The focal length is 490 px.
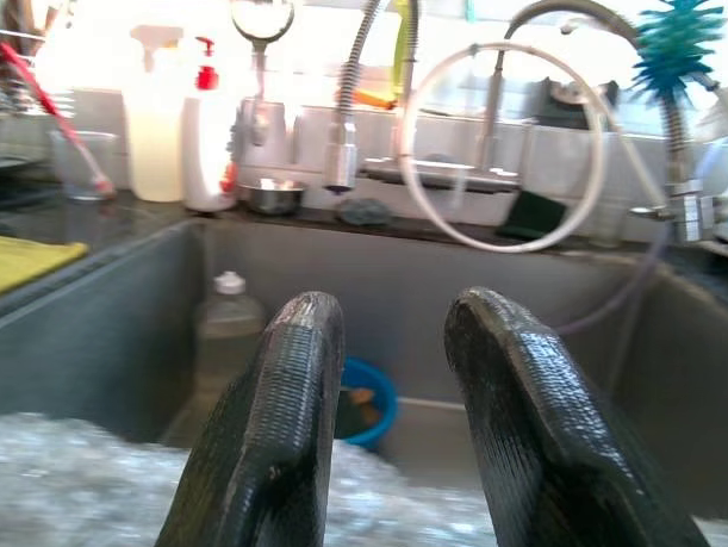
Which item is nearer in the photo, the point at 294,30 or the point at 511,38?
the point at 511,38

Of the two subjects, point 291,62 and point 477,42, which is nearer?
point 477,42

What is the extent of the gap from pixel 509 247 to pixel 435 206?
0.314 feet

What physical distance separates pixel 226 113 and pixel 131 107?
0.114m

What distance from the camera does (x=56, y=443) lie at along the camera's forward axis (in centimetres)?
16.4

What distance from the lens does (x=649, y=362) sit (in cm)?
51.4

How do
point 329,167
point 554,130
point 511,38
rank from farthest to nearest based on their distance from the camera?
point 554,130
point 511,38
point 329,167

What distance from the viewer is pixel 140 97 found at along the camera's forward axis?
0.559 m

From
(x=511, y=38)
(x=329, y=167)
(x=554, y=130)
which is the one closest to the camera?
(x=329, y=167)

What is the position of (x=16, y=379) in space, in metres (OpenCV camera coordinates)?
(-0.226, 0.069, 0.307)

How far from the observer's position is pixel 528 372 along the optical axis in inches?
2.59

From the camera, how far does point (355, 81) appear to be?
15.27 inches

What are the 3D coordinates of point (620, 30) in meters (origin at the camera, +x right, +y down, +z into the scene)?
(0.217, -0.206, 0.402)

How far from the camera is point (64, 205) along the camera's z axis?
0.545 meters

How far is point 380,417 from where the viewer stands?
55.1 cm

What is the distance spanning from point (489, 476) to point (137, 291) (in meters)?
0.434

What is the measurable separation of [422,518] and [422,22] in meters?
0.504

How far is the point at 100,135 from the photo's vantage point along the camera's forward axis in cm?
60.0

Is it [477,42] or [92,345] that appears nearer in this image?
[92,345]

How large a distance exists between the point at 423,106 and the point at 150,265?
361 millimetres

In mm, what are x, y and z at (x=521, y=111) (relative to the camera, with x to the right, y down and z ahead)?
(207, -214, 627)

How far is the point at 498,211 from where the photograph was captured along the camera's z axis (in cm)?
60.0

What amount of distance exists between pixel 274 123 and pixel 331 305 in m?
0.550
